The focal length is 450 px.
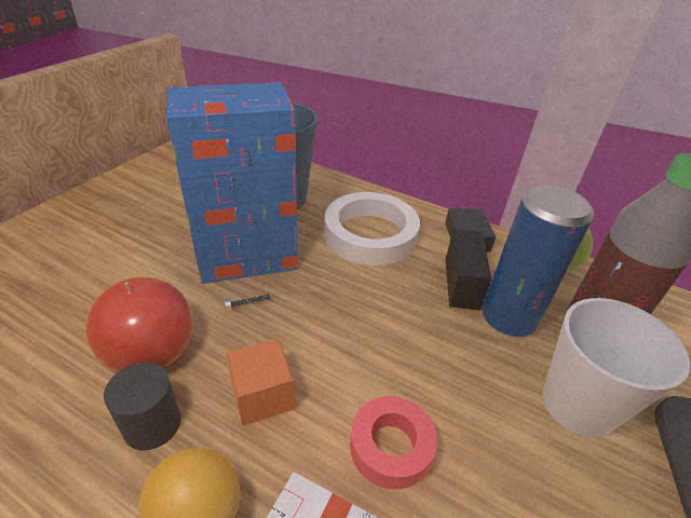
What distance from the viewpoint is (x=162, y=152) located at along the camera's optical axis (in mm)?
639

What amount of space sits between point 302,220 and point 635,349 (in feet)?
1.148

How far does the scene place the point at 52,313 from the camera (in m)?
0.408

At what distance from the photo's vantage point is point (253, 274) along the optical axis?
17.96 inches

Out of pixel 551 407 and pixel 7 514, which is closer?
pixel 7 514

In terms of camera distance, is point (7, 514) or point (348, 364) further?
point (348, 364)

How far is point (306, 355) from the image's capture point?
1.274 feet

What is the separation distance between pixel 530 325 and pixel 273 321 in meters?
0.230

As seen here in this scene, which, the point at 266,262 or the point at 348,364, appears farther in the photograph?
the point at 266,262

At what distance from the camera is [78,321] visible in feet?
1.322

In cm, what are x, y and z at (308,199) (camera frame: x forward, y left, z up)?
(57.0, 4.7, 7.5)

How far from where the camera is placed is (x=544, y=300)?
15.05 inches

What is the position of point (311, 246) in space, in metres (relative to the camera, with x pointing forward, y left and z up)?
(0.500, 0.037, 0.014)

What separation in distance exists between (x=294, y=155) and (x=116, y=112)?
364mm

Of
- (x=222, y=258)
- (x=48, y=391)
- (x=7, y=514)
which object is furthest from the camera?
(x=222, y=258)

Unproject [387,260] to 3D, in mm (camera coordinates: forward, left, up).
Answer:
(480, -44, -2)

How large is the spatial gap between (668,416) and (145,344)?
0.400 m

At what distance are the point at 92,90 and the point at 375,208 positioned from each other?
38.5 cm

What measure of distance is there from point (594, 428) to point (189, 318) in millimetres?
317

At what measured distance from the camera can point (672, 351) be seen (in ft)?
1.038

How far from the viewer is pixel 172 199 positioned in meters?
0.554

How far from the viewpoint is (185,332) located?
1.150 ft

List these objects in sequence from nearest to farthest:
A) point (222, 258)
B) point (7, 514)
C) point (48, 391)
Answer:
point (7, 514)
point (48, 391)
point (222, 258)
